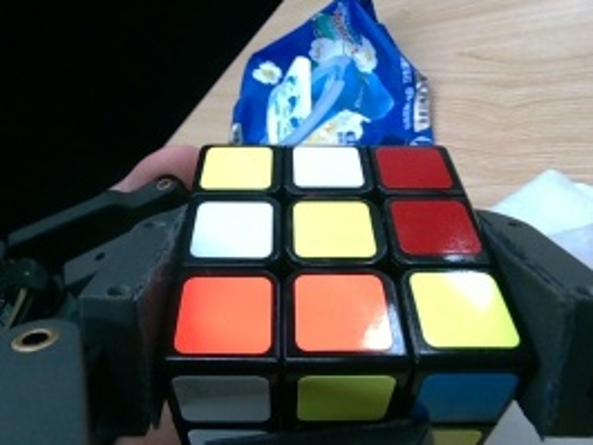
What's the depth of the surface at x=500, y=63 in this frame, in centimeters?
About 27.6 centimeters
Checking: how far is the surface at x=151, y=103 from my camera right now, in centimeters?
About 78.9 centimeters
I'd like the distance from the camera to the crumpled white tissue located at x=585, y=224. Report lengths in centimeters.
About 17.3 centimeters
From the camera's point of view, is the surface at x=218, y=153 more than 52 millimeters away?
Yep
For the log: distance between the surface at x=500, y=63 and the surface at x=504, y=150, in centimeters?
About 7.0 centimeters
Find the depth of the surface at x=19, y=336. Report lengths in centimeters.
About 6.2 centimeters
